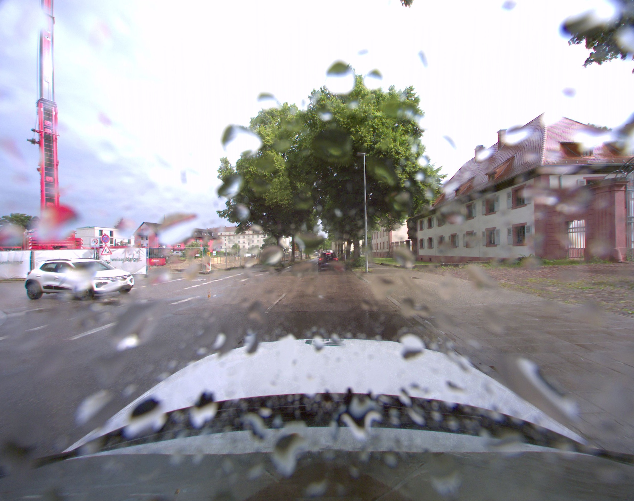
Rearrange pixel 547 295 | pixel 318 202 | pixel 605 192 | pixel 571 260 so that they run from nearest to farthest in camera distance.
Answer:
1. pixel 547 295
2. pixel 605 192
3. pixel 571 260
4. pixel 318 202

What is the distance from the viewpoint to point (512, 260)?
16.5 m

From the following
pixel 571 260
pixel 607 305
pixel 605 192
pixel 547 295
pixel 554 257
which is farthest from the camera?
pixel 554 257

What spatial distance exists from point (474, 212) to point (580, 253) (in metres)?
9.18

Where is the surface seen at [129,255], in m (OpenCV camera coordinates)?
(-13.11, 0.40, 16.20)

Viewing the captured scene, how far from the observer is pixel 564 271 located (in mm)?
10605

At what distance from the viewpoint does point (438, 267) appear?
1706cm

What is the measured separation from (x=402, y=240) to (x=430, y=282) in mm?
39964

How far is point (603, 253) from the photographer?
1305 cm

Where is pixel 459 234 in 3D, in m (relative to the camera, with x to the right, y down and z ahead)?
(15.76, -1.58, 27.04)

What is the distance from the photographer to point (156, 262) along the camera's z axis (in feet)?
75.1

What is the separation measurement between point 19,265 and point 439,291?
24803 millimetres

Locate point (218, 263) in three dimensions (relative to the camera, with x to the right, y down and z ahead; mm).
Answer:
(-8068, 1072, 18509)

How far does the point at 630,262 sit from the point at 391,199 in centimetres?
1401

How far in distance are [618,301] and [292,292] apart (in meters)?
8.79

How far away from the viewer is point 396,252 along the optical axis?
51.4 m

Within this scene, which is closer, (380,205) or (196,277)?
(196,277)

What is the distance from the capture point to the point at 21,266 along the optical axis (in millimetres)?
15322

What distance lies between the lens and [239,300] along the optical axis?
7.61m

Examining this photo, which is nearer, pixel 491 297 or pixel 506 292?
pixel 491 297

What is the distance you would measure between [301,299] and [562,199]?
746 inches

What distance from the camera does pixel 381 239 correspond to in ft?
214

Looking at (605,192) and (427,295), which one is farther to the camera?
(605,192)
